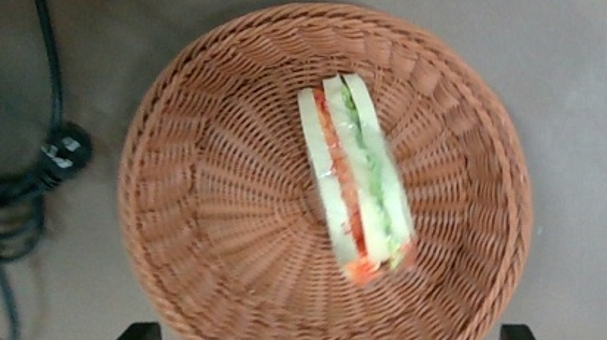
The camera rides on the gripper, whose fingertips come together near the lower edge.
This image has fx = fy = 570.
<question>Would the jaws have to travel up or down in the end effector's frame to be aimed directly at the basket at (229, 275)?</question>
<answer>down</answer>
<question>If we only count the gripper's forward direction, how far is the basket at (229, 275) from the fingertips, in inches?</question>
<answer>11.5in</answer>
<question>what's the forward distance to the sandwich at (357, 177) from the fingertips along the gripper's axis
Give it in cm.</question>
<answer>19.4cm</answer>
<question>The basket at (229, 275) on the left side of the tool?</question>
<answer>yes</answer>
